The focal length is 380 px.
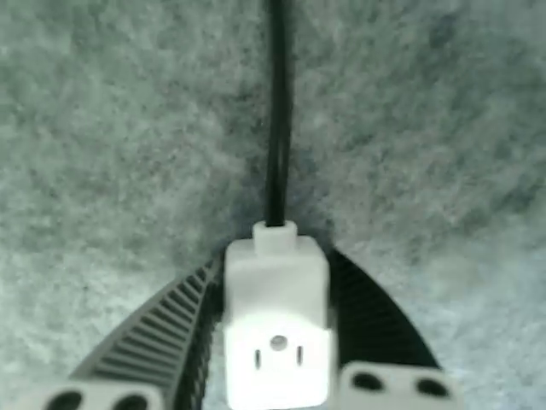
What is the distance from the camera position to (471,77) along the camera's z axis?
10.3cm

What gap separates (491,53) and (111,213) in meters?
0.108

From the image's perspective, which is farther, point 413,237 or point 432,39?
point 413,237

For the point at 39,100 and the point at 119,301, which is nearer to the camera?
the point at 39,100

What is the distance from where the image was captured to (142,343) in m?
0.087

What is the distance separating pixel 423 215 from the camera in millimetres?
119

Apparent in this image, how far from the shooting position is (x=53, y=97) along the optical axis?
0.087 m

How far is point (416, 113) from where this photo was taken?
104mm

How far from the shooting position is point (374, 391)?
7.4 centimetres

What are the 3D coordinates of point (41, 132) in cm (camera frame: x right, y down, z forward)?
(-5.3, -1.7, 8.9)

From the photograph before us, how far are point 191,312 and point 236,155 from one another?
4.2cm

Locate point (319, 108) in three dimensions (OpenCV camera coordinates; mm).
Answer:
(12, -25, 99)

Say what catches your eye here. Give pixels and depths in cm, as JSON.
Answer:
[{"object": "white outlet socket", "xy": [277, 333], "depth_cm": 10.5}]

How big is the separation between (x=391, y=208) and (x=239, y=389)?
6.9 cm

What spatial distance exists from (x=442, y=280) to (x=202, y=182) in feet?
0.287

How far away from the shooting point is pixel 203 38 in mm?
87

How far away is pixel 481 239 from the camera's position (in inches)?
4.99
